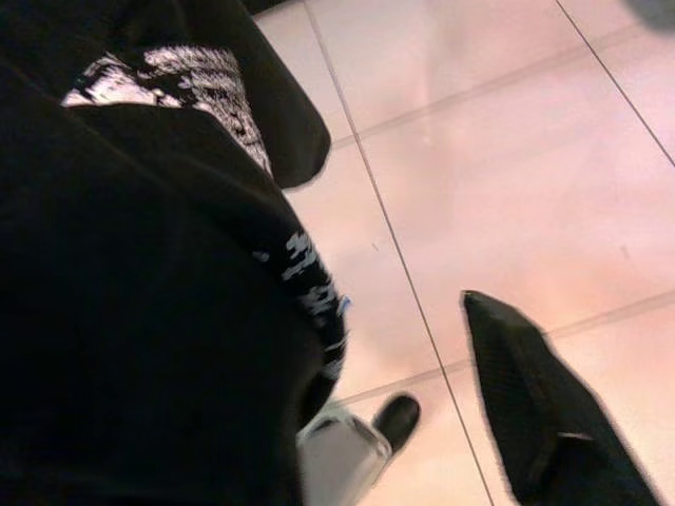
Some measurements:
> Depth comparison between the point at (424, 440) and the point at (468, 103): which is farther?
point at (468, 103)
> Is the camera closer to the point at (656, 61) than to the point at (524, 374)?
no
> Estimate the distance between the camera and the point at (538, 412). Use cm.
7.5
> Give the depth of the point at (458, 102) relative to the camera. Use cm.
92.4
